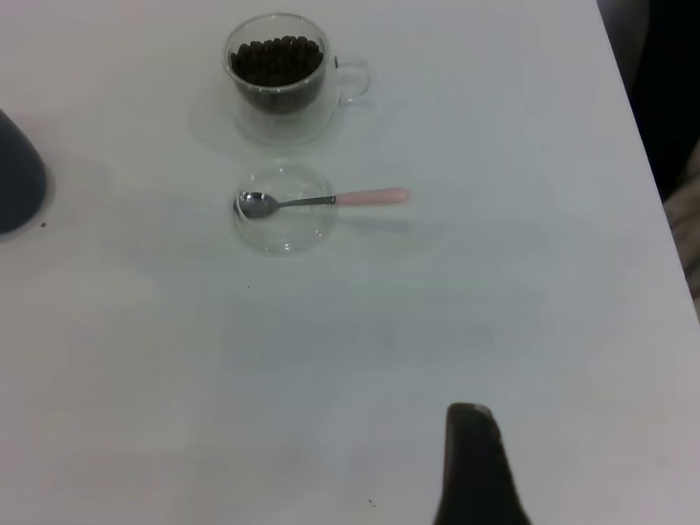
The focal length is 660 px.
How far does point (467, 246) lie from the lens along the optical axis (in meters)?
0.536

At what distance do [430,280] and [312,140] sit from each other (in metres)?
0.172

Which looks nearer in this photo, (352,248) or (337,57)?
(352,248)

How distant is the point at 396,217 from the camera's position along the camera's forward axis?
0.552 m

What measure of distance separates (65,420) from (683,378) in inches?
17.31

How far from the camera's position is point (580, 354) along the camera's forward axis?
48.9 centimetres

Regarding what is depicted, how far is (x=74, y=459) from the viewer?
0.463 meters

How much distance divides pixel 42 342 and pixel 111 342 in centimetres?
5.2

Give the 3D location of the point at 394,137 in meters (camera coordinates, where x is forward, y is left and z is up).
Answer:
(0.592, -0.044, 0.117)

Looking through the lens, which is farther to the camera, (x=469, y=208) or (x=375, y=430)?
(x=469, y=208)

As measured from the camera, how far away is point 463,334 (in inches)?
19.66

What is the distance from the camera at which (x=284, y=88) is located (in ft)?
1.719

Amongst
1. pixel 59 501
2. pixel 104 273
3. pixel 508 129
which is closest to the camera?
pixel 59 501

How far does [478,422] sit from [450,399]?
37.2 cm

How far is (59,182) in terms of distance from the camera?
577mm

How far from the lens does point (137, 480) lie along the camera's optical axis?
45.5cm

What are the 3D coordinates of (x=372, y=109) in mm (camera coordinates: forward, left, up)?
(609, -26, 145)
